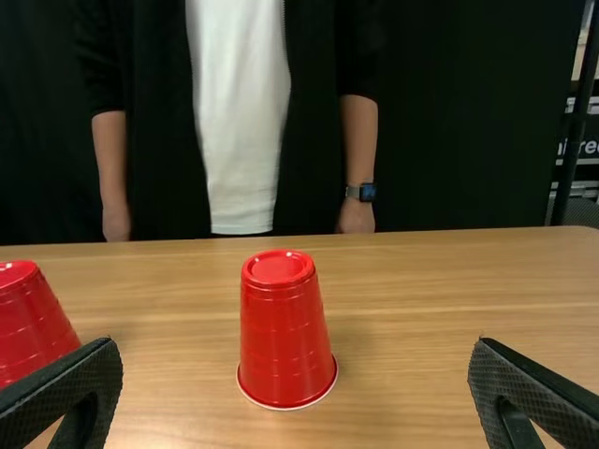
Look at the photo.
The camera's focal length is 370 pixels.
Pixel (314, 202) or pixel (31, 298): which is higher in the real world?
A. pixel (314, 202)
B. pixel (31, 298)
B
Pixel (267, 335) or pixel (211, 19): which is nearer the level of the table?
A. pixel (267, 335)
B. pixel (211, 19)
A
